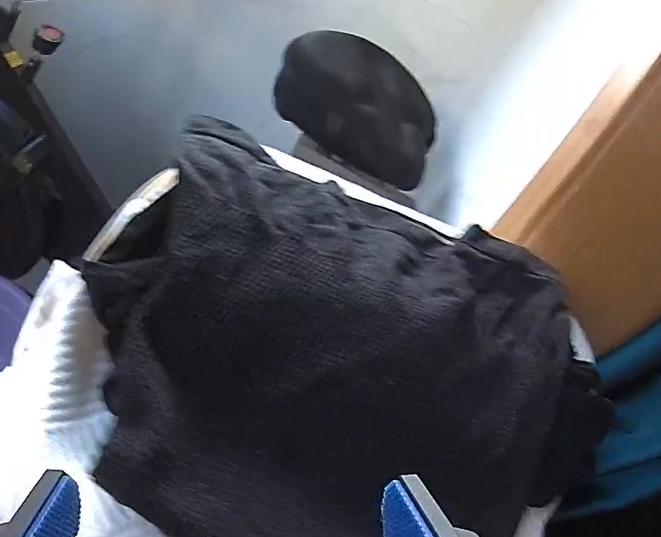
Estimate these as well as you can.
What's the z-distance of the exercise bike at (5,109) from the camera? about 30.1 inches
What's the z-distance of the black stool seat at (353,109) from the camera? about 24.3 inches
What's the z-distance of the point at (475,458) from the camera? about 9.9 inches
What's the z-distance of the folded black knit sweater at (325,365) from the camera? about 9.1 inches
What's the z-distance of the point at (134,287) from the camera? about 8.6 inches
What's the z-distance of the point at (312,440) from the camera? about 8.9 inches
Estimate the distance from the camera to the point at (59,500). about 3.4 inches
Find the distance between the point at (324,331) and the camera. about 9.2 inches
